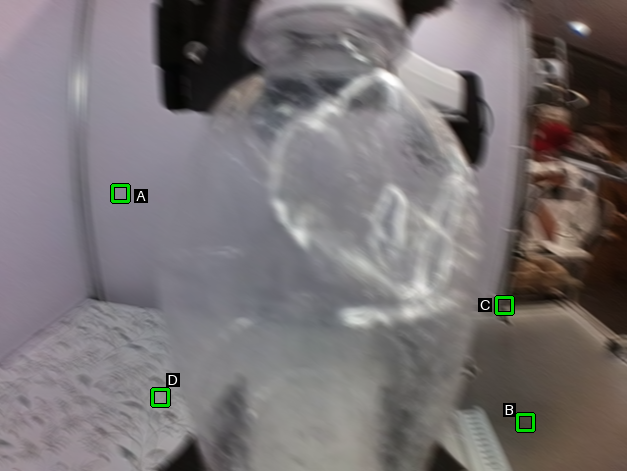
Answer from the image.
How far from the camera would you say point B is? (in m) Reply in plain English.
By my estimate, point B is 0.363 metres from the camera.

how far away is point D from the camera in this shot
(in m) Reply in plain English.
Point D sits 0.433 metres from the camera.

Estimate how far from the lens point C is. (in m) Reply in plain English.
The range from the camera to point C is 0.686 metres.

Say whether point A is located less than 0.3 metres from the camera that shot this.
no

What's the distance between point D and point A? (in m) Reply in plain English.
The segment joining point D and point A has a length of 0.498 metres.

